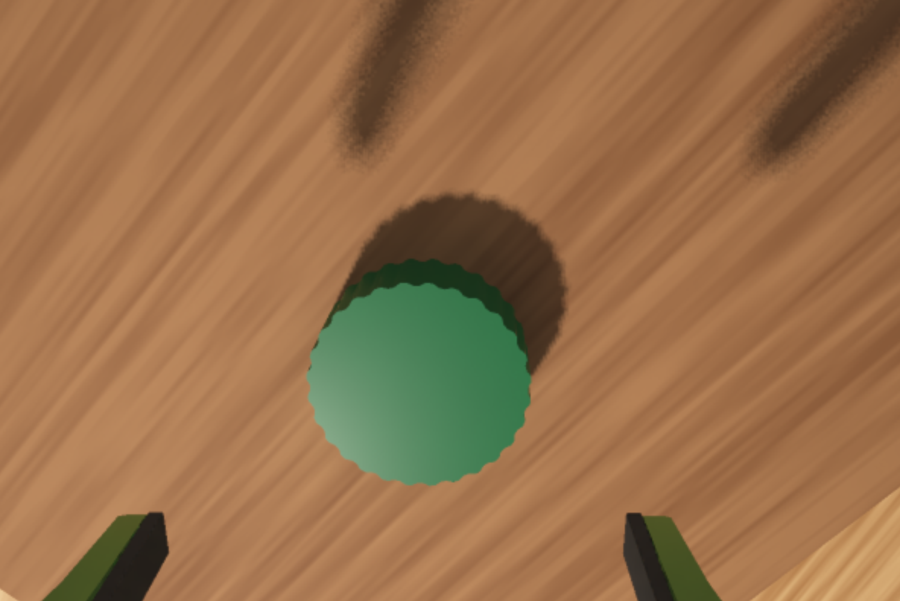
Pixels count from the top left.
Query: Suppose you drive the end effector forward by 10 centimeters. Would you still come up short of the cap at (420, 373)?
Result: No.
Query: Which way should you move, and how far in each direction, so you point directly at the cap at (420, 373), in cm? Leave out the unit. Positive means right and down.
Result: 0.2, -0.8
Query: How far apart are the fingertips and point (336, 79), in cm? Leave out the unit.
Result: 8.5
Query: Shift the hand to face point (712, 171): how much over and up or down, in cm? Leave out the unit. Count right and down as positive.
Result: 6.0, -4.6
